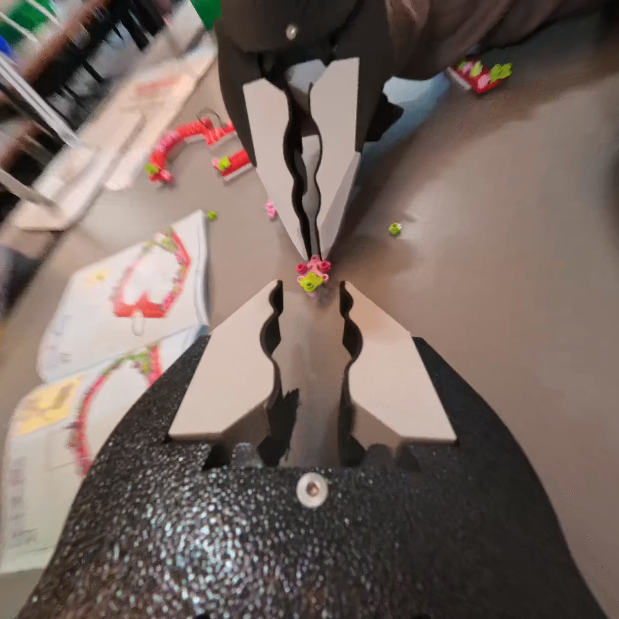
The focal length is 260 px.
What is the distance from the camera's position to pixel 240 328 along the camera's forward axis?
0.098 meters

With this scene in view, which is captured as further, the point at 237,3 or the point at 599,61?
the point at 599,61

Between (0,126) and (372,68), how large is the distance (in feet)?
6.817

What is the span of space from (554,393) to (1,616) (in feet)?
1.120

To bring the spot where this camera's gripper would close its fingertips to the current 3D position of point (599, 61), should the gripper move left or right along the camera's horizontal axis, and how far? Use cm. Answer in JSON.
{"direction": "right", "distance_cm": 20.1}

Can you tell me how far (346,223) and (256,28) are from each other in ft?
0.375

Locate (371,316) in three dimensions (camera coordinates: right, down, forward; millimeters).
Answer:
(25, 3, 105)

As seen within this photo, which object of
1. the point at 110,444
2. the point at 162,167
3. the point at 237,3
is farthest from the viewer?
the point at 162,167

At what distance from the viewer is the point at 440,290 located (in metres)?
0.153

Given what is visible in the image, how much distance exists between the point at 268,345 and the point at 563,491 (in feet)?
0.430

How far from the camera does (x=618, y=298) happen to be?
0.404 feet

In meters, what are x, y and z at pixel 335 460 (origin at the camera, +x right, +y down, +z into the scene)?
(0.013, 0.079, 0.135)

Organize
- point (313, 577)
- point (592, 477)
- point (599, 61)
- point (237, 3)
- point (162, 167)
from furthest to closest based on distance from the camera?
point (162, 167), point (599, 61), point (237, 3), point (592, 477), point (313, 577)

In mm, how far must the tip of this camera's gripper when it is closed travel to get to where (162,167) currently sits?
269

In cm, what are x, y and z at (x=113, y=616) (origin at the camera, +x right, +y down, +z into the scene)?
(-2.8, 4.3, 3.6)

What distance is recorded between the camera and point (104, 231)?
1.011 ft

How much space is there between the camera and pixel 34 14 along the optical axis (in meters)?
1.266

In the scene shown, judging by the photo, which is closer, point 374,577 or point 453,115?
point 374,577

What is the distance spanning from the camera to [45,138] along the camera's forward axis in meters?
1.421

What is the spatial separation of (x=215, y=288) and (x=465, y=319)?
0.179 meters

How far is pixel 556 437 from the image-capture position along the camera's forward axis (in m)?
0.111

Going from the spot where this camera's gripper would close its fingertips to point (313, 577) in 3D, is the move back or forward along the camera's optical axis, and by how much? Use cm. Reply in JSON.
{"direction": "back", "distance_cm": 11.2}

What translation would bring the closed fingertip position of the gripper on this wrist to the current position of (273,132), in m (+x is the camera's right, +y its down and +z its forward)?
(-0.021, -0.085, -0.004)

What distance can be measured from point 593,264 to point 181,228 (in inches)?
11.89

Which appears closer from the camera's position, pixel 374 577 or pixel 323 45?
pixel 374 577

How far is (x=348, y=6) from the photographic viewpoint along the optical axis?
119mm

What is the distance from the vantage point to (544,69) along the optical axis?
0.193 metres
